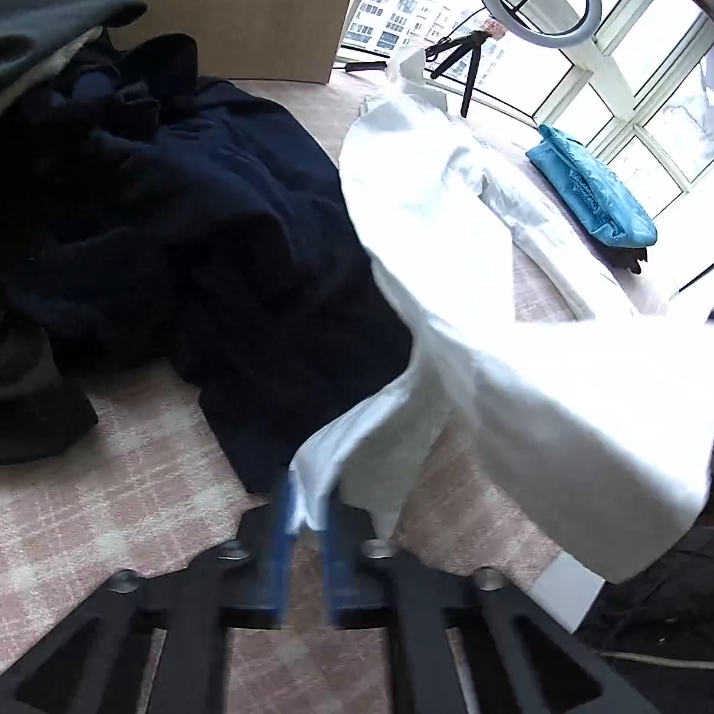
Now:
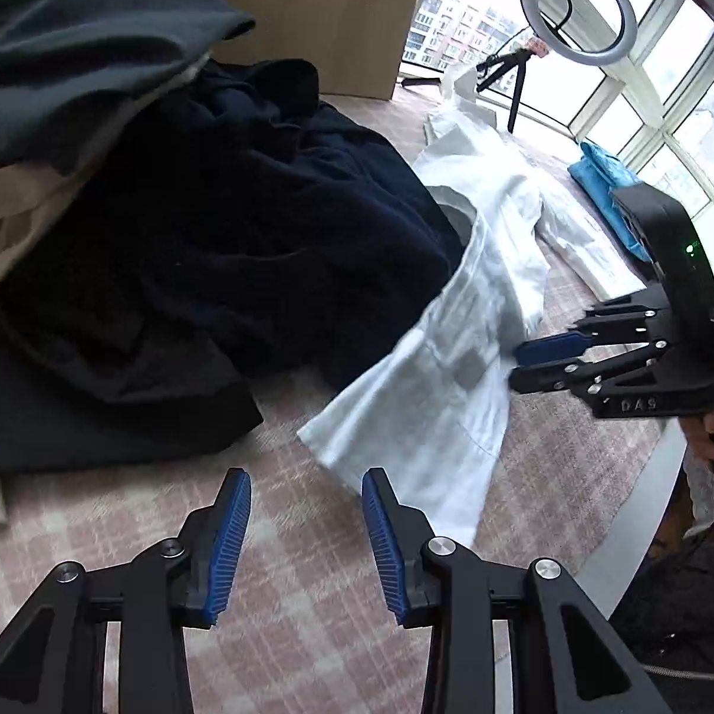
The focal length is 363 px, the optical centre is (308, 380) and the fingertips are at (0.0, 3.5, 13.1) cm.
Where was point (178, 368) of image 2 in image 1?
[19, 366]
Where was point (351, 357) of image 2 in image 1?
[195, 348]
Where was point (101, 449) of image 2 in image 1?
out of view
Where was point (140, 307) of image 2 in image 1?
[3, 305]
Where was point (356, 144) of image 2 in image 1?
[244, 115]
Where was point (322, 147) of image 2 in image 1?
[194, 119]
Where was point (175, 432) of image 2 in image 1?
[21, 433]
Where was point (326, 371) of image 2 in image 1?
[176, 365]
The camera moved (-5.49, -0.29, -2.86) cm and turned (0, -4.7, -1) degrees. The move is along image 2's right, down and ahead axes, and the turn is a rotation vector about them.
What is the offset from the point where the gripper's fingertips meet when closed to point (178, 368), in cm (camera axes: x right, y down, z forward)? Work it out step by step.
Same point in image 1: (19, 366)
Lens distortion: too large to triangulate
Estimated depth ≈ 15.9 cm
Right of the camera ≈ -6.0 cm
Down from the camera ≈ -0.6 cm
Offset = (right, down, depth) - fingertips = (-6.0, -0.6, 15.9) - (0.0, 3.5, 13.1) = (-6.0, -4.1, 2.8) cm
Between the fingers? no
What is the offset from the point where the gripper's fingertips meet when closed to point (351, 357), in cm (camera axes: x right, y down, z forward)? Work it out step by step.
Same point in image 1: (195, 348)
Lens distortion: small
Corrected for the turn = (195, 348) rotated by (0, 4.7, 1) degrees = (227, 347)
Parallax in x = 227 - 351 = -124 px
Pixels from centre = 227 - 308 = -81 px
Depth = (focal length * move right - pixels from centre * move ahead) / parallax = (363 * (-5.49) - (-81) * (-2.86)) / (-124) = (-1992.87 - 231.66) / (-124) = -2224.53 / (-124) = 17.9 cm
Right of the camera = (x - centre x) * depth / focal length = (351 - 308) * 17.9 / 363 = 2.1 cm
Down from the camera = (y - centre y) * depth / focal length = (357 - 380) * 17.9 / 363 = -1.1 cm
Offset = (right, down, depth) - fingertips = (2.1, -1.1, 17.9) - (0.0, 3.5, 13.1) = (2.1, -4.6, 4.8) cm
Between the fingers? no
